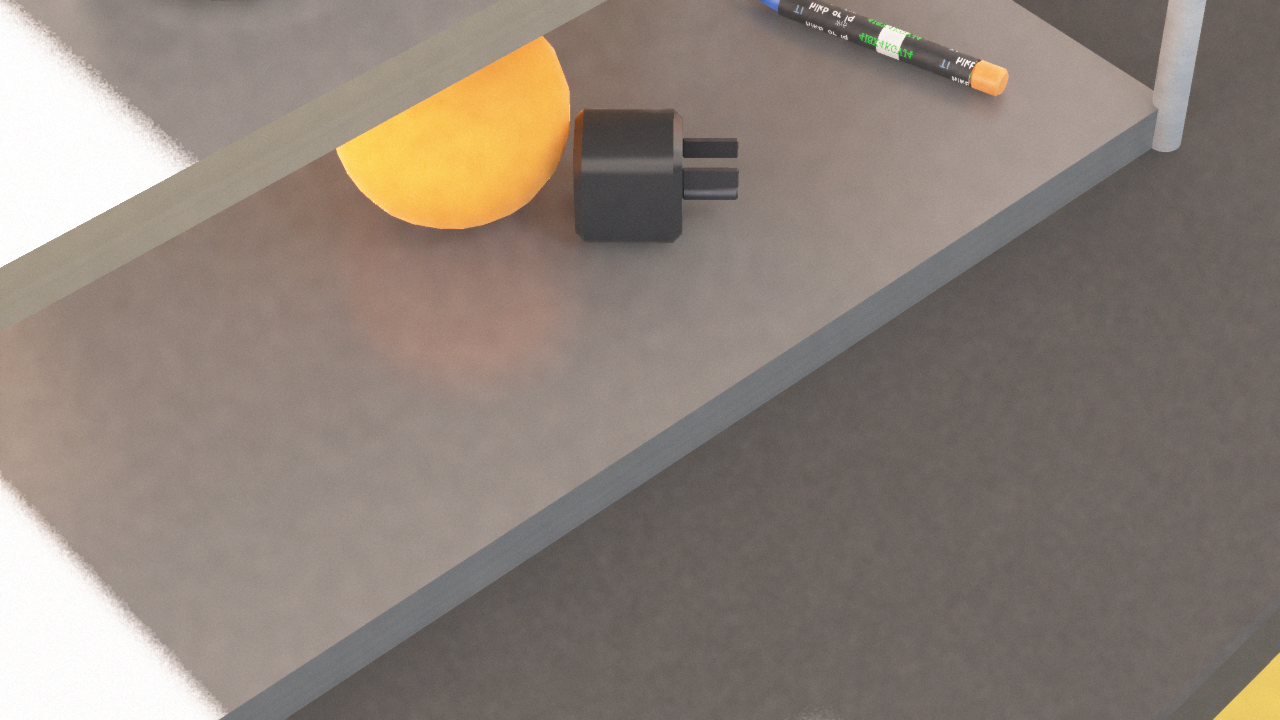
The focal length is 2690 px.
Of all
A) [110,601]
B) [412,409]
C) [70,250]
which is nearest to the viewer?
[70,250]

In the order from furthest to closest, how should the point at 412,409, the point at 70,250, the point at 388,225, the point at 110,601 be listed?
1. the point at 388,225
2. the point at 412,409
3. the point at 110,601
4. the point at 70,250

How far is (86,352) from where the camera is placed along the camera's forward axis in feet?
2.45

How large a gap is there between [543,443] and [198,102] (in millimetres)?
191

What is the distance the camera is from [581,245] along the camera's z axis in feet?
2.54

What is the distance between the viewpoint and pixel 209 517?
2.307 feet

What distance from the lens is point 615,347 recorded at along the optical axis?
0.74 meters

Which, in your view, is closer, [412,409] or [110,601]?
[110,601]

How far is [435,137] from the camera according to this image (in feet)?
2.41

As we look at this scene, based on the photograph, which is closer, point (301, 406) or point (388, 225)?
point (301, 406)

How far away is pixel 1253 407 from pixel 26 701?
340 millimetres

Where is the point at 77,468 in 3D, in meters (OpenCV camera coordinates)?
(-0.149, 0.029, 0.716)

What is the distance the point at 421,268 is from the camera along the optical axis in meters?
0.77

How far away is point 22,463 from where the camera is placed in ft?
2.35

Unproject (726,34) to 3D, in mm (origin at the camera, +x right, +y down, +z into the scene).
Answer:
(27, -102, 840)

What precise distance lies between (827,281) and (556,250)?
7.8cm

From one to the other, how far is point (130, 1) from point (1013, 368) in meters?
0.29

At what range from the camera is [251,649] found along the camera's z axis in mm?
673

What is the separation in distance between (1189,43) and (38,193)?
1.262 feet

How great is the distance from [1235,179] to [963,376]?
121mm

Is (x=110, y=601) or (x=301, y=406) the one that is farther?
(x=301, y=406)

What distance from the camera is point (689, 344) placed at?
2.447ft

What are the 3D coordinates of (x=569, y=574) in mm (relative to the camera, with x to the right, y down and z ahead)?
(-19, 56, 709)
